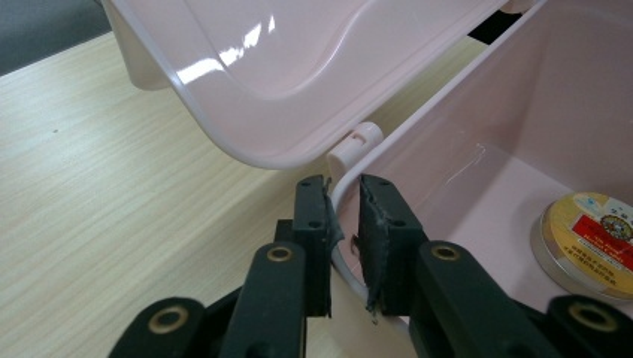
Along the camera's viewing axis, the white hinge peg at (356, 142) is 10 cm out.
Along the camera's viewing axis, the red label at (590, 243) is 19 cm out.
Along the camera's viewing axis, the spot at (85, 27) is 140 cm out.
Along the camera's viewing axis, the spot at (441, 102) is 12 cm out.
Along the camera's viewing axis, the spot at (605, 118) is 20 cm out.
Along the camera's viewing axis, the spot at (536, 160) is 24 cm out.
